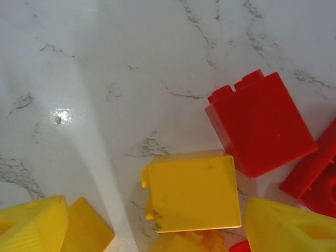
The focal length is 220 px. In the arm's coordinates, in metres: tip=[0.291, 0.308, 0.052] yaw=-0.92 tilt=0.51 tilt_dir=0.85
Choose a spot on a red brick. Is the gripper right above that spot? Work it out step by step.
Red brick: at (260, 131)
Going straight down, the gripper lands at: (158, 203)
Gap right in the image ≈ 0.045 m
Gap up in the image ≈ 0.032 m
Image right, in the arm's axes = (cos(yaw), sin(yaw)) = (cos(-0.92), sin(-0.92)) = (0.606, -0.796)
Image up, in the arm's axes = (-sin(yaw), cos(yaw)) = (0.796, 0.606)
Move = gap right * image right + gap up * image up = 0.045 * (0.606, -0.796) + 0.032 * (0.796, 0.606) = (0.053, -0.016) m
Target = tip + move = (0.291, 0.308) + (0.053, -0.016) = (0.344, 0.292) m
Distance to move = sqrt(0.053^2 + (-0.016)^2) = 0.055 m
Lined up (within 0.02 m)? 0.055 >= 0.02, so no
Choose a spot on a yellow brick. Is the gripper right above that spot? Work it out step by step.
Yellow brick: at (194, 192)
Going straight down, the gripper lands at: (158, 203)
Gap right in the image ≈ 0.016 m
Gap up in the image ≈ 0.006 m
Image right, in the arm's axes = (cos(yaw), sin(yaw)) = (cos(-0.92), sin(-0.92)) = (0.606, -0.796)
Image up, in the arm's axes = (-sin(yaw), cos(yaw)) = (0.796, 0.606)
Move = gap right * image right + gap up * image up = 0.016 * (0.606, -0.796) + 0.006 * (0.796, 0.606) = (0.014, -0.009) m
Target = tip + move = (0.291, 0.308) + (0.014, -0.009) = (0.305, 0.299) m
Distance to move = sqrt(0.014^2 + (-0.009)^2) = 0.017 m
Lined up (within 0.02 m)? 0.017 < 0.02, so yes
